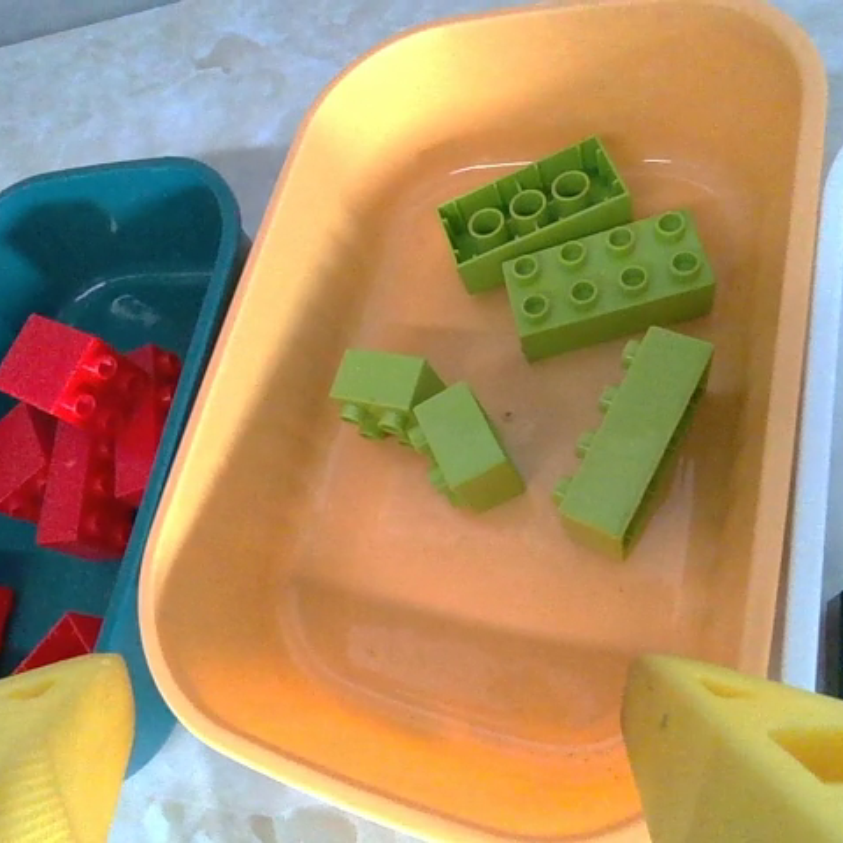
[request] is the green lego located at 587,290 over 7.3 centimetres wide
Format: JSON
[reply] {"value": false}
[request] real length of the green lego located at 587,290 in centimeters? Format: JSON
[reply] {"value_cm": 6.2}
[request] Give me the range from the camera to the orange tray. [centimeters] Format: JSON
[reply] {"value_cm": 22.9}
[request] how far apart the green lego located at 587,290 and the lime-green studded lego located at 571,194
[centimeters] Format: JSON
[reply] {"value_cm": 4.6}
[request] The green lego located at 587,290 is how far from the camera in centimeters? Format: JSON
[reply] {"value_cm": 22.9}
